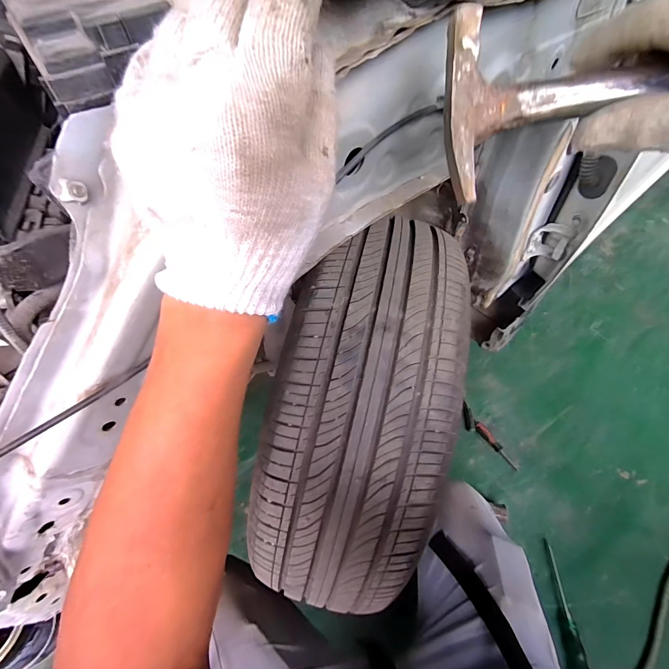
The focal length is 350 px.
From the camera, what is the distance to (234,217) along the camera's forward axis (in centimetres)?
14.0

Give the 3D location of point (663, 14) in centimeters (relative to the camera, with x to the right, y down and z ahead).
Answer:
(15.5, -15.0, 16.5)

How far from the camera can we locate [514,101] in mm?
201

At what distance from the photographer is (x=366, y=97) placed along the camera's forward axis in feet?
0.740

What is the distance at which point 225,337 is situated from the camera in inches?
6.66

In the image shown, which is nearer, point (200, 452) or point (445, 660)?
point (200, 452)

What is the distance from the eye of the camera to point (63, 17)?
194 mm

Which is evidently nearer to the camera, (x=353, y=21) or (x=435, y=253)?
(x=353, y=21)

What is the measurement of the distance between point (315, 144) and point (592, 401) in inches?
47.36

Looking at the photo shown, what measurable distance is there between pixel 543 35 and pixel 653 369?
120.1 cm

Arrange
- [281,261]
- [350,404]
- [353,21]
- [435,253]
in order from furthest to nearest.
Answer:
1. [435,253]
2. [350,404]
3. [353,21]
4. [281,261]

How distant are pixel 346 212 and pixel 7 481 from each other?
0.989 ft

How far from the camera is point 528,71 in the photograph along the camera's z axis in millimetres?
321

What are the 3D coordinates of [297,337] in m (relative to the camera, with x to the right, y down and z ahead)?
(-0.042, 0.004, 0.390)

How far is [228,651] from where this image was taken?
1.458 ft

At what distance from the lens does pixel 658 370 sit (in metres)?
1.095

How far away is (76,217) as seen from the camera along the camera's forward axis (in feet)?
0.601

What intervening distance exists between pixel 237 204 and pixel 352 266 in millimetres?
290

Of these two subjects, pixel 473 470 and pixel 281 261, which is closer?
pixel 281 261

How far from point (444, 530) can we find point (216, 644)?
0.386m

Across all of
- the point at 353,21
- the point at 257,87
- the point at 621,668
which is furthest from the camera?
the point at 621,668

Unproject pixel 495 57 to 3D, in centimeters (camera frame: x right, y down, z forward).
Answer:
(12.7, -21.9, 27.7)

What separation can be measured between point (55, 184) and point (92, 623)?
0.216m
